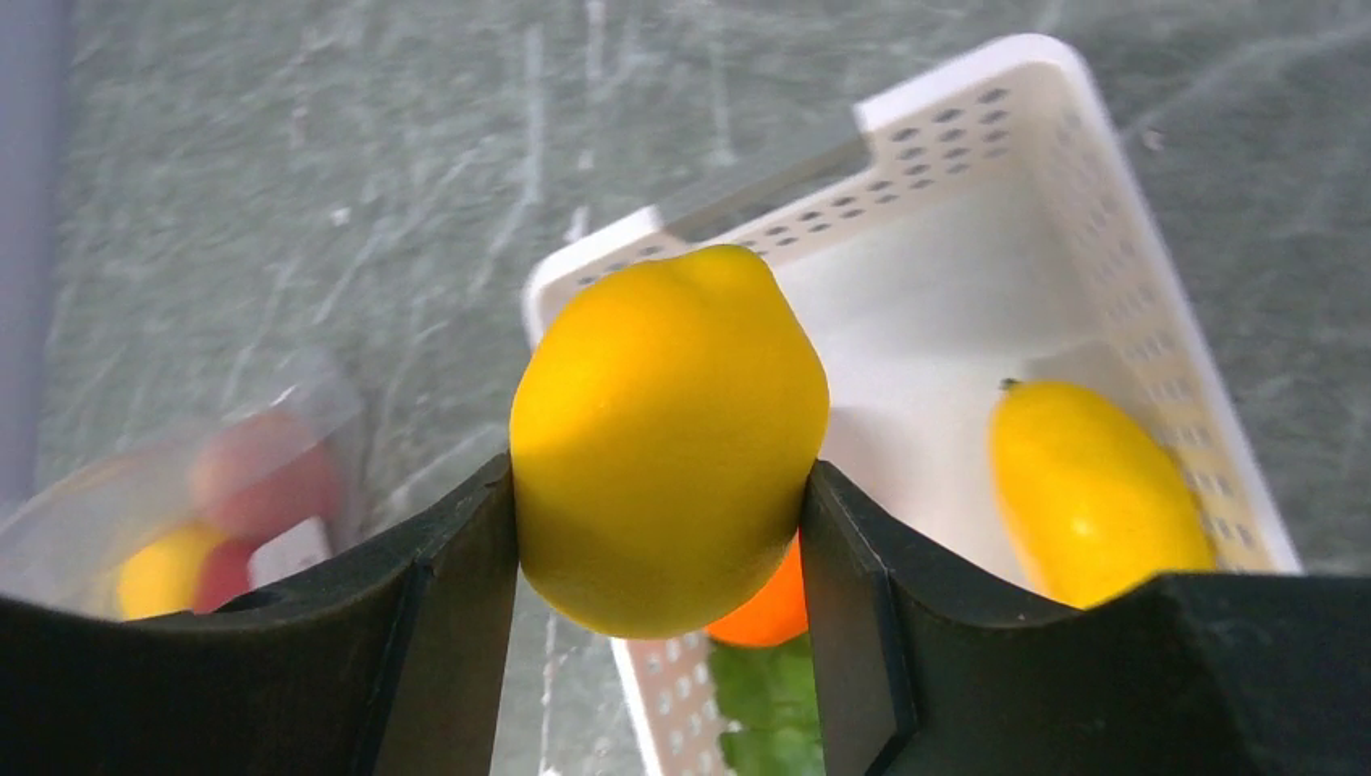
Question: After mirroring the image top-to-bottom, which would appear higher, the lemon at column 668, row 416 or the orange at column 768, row 621?
Answer: the orange

Question: With y measured upward from the image's bottom edge, is the y of the orange at column 768, row 621 greater than the y of the lemon?
Answer: no

Question: Does reaching the orange at column 768, row 621 with the camera take a longer move than reaching the lemon?
Answer: yes

